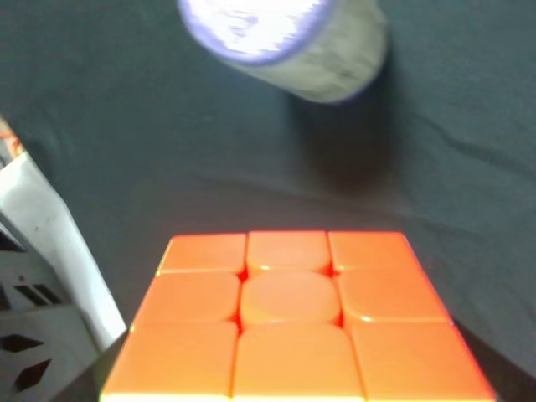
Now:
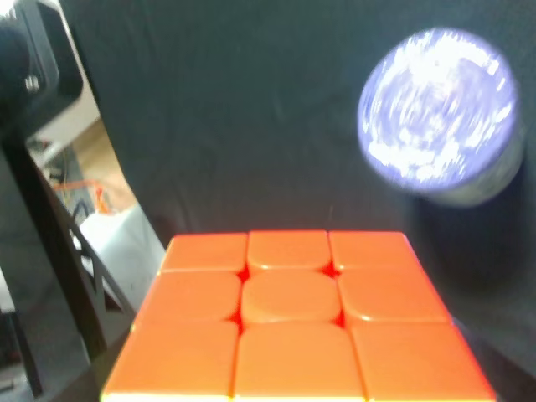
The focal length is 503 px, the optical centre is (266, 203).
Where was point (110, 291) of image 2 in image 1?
[7, 233]
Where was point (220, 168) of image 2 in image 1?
[90, 82]
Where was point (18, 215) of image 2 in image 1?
out of view
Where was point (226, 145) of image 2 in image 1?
[94, 55]
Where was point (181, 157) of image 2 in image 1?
[48, 73]
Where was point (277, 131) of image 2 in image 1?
[146, 35]
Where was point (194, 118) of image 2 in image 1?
[58, 27]
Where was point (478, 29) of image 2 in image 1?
out of view
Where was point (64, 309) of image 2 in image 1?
out of view
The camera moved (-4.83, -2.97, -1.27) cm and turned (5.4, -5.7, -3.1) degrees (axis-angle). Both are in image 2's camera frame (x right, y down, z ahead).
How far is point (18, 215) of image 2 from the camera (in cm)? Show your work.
Same point in image 1: out of view, so can't triangulate
Estimated depth ~ 45.8 cm
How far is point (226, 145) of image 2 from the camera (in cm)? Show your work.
Same point in image 1: (94, 55)
Lens distortion: small
Corrected for the turn = (94, 55) rotated by (-5.4, 5.7, 3.1) degrees = (158, 101)
Disparity in x = 158 - 226 = -68 px
Pixels from centre = 158 - 266 = -108 px
Depth = (focal length * move right - pixels from centre * move ahead) / disparity = (503 * (-4.83) - (-108) * (-1.27)) / (-68) = (-2429.49 - 137.16) / (-68) = -2566.65 / (-68) = 37.7 cm
